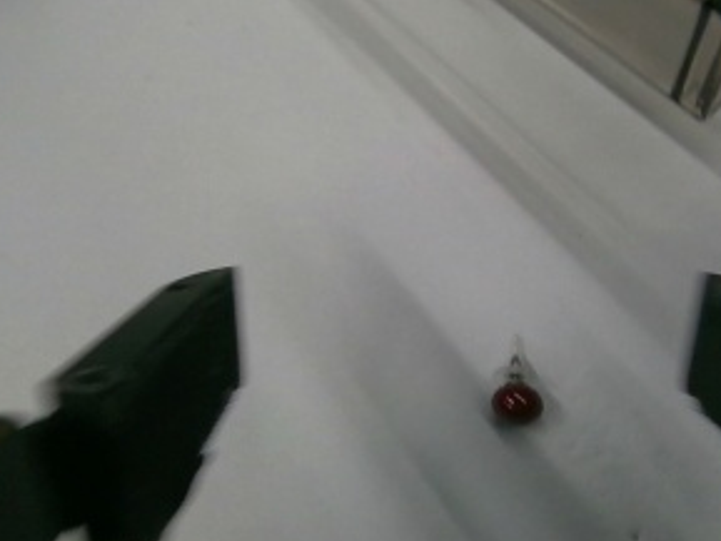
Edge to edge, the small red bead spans 0.4 inches.
